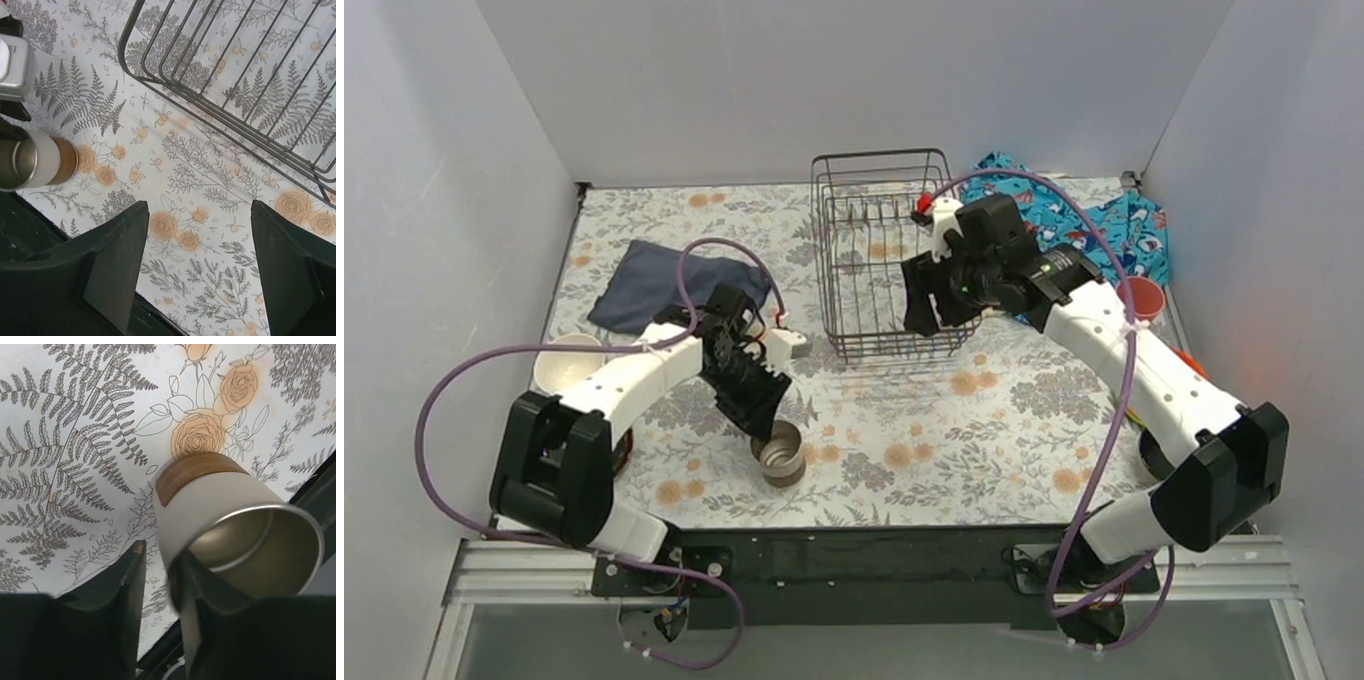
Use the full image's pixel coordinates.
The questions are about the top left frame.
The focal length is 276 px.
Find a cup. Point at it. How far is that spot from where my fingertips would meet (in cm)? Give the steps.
Where the fingertips would meet: pixel (199, 206), depth ≈ 14.9 cm
Cup: pixel (26, 161), depth ≈ 34.7 cm
Forward = object depth - fingertip depth = 34.7 - 14.9 = 19.8 cm
Right of the fingertips ≈ -22.2 cm
Down from the fingertips ≈ -3.1 cm
Straight-line distance = √(forward² + right² + down²) = √(19.8² + (-22.2)² + (-3.1)²) = 29.9 cm
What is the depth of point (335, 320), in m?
0.061
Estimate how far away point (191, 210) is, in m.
0.364
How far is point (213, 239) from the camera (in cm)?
36.3
